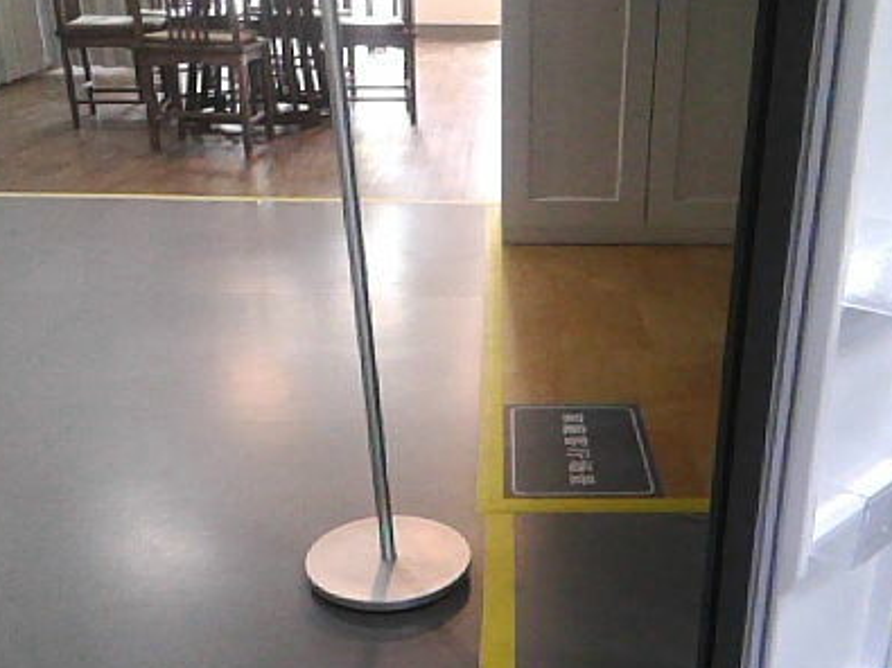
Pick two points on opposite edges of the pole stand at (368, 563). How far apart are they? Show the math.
Real span ~ 26.7 cm
Edge pixels: (305, 563), (468, 563)
Span in the image = 468 - 305 = 163 px
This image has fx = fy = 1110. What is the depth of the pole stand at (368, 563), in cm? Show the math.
Distance from the camera = focal length * real span / span in the image = 1110 * 26.7 / 163 = 181.8 cm
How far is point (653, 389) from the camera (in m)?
2.622
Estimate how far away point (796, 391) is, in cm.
104.9
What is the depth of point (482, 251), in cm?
369.1
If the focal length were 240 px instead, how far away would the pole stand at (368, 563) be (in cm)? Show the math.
Distance from the camera = focal length * real span / span in the image = 240 * 26.7 / 163 = 39.3 cm
